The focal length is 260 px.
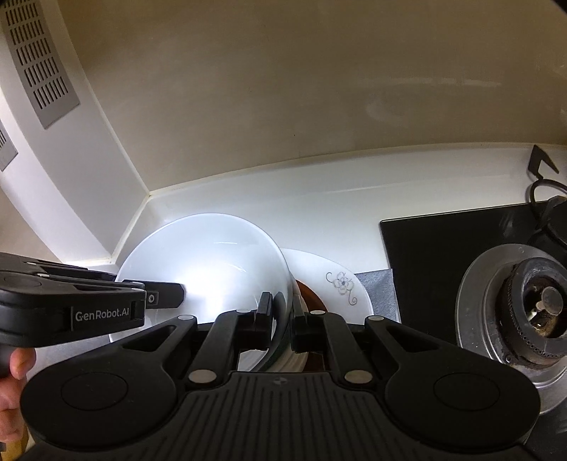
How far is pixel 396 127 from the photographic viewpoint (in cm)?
31.5

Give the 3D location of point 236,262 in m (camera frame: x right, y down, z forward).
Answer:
(-0.028, 0.016, 0.170)

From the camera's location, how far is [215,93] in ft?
0.977

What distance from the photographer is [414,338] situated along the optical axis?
0.072m

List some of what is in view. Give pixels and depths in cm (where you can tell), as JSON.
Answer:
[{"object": "black glass hob", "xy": [443, 255]}, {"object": "brown dish", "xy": [312, 294], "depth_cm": 24.4}, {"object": "plate", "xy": [340, 284], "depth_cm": 24.1}, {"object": "gas burner", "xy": [542, 309]}, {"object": "bowl", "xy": [206, 270], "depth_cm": 17.5}]

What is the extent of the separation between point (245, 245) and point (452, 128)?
13.47 inches

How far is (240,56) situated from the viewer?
261mm

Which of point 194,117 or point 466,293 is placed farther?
point 194,117

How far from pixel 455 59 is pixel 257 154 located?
0.311 meters

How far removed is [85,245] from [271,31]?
1.244 ft

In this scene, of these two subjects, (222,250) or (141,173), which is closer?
(222,250)

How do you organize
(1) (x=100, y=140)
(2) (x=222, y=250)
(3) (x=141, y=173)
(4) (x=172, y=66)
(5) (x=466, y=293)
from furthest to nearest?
1. (3) (x=141, y=173)
2. (1) (x=100, y=140)
3. (4) (x=172, y=66)
4. (5) (x=466, y=293)
5. (2) (x=222, y=250)

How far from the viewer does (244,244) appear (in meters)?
0.161

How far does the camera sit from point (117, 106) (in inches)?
11.89

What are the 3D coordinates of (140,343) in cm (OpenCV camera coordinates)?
(-4.3, 3.3, 6.9)

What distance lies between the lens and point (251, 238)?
15.6 centimetres

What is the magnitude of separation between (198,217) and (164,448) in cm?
14.2

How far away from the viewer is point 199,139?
349mm
